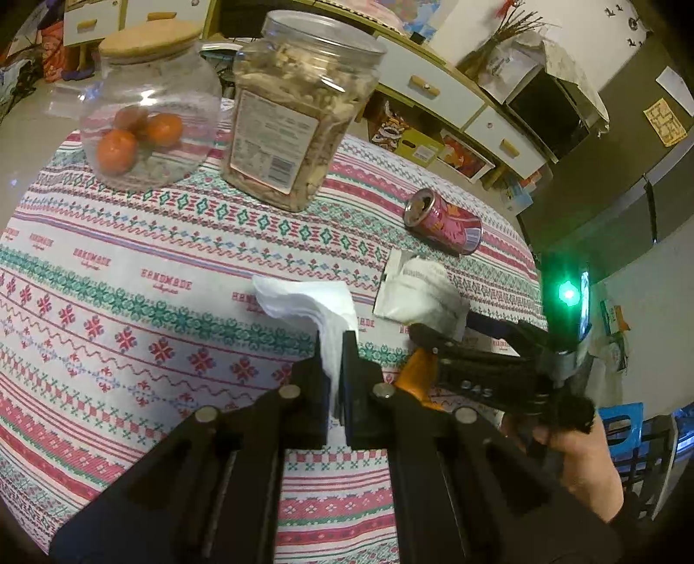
Prompt: I want to know how far the spot at pixel (440,401) is from the camera.
Response: 20.7 centimeters

Prompt: Say whether the spot at pixel (502,98) is located less than 40 centimeters from the camera that shot this.
Response: No

Prompt: How far is the spot at pixel (475,471) from where the picture was taken?
Response: 4.4 centimeters

